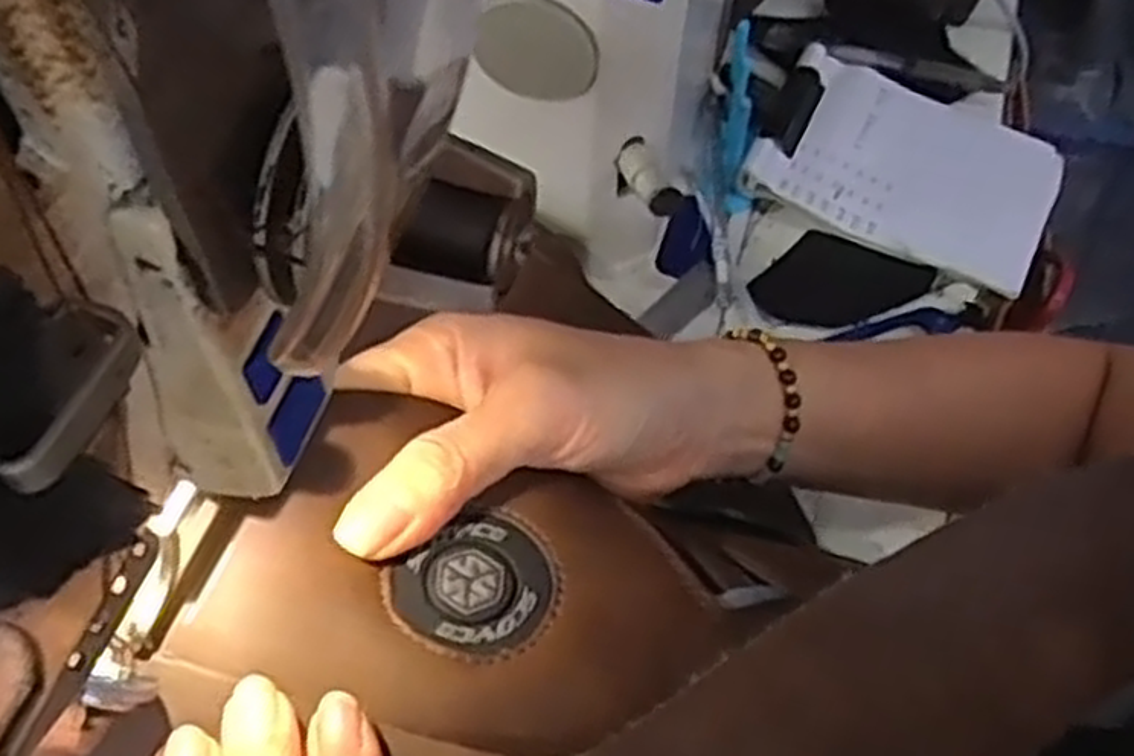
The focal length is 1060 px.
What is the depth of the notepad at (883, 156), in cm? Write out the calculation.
Opposite edges: (773, 110), (1044, 228)
Physical size ≈ 14.9 cm
Size in pixels = √((1044 − 773)² + (228 − 110)²) = 296 px
Distance = focal length × physical size ÷ size in pixels = 1060 × 14.9 ÷ 296 = 53.4 cm
